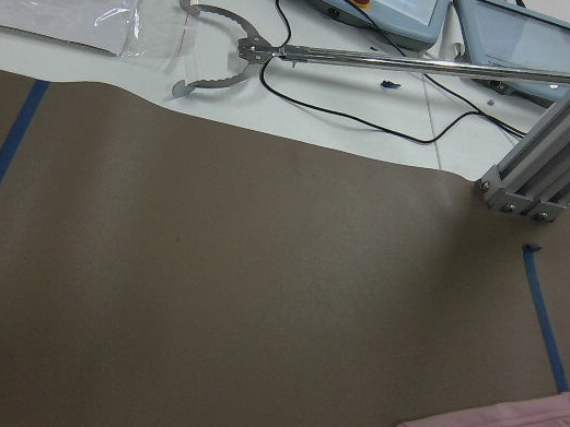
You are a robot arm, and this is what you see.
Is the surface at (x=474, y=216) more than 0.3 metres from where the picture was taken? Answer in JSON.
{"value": true}
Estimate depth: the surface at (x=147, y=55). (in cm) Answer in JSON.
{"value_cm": 58.2}
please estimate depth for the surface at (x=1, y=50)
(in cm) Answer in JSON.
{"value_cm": 52.6}
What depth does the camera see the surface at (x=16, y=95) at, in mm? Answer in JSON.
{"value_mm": 363}
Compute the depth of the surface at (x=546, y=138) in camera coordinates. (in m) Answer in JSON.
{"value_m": 0.376}
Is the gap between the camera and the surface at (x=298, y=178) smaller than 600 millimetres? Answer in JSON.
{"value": true}
